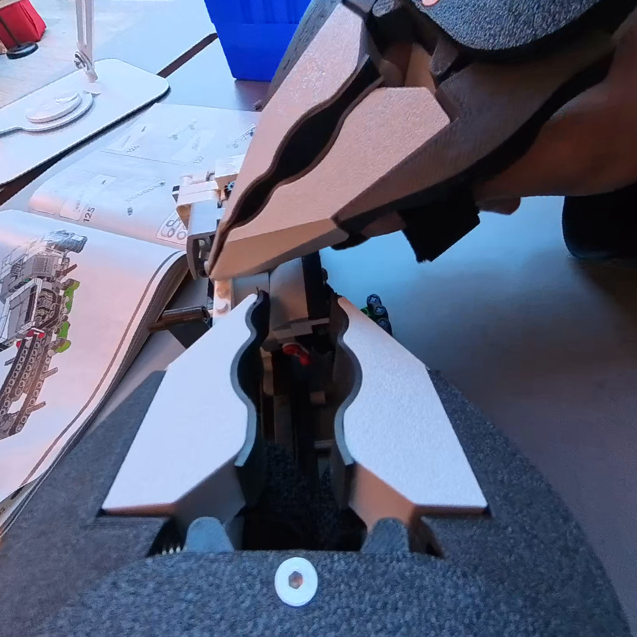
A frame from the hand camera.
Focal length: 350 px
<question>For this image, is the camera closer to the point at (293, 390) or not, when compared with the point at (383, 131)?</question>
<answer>No</answer>
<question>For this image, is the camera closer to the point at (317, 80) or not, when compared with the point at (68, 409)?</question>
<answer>Yes</answer>
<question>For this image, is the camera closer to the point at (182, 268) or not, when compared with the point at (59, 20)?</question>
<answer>Yes</answer>
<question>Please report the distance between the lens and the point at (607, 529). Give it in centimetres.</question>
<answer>14.2 centimetres</answer>
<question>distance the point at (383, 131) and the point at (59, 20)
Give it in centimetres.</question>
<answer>443.7 centimetres</answer>
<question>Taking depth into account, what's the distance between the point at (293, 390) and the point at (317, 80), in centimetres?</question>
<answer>12.2 centimetres</answer>
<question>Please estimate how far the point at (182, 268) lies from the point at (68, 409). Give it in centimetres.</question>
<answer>10.7 centimetres</answer>
